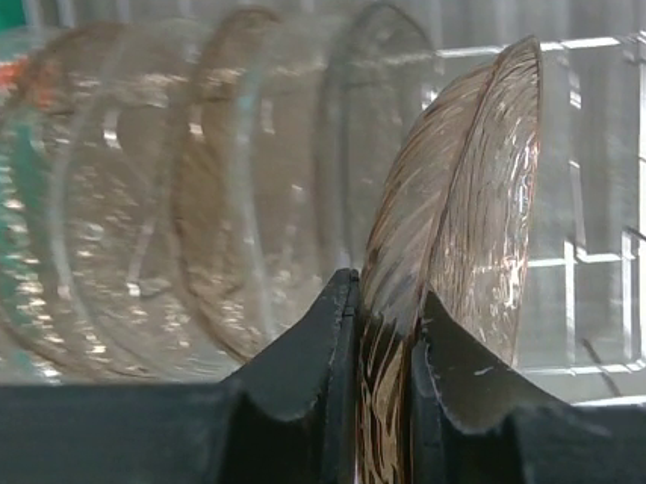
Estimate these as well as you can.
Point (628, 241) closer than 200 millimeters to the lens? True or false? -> false
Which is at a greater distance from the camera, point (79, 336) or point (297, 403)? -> point (79, 336)
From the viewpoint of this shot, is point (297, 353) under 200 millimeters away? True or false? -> true
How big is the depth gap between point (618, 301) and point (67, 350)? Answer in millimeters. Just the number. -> 83
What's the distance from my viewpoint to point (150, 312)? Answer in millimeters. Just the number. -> 249
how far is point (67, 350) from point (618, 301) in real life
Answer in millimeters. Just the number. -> 279
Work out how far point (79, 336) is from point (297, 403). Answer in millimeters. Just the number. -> 191
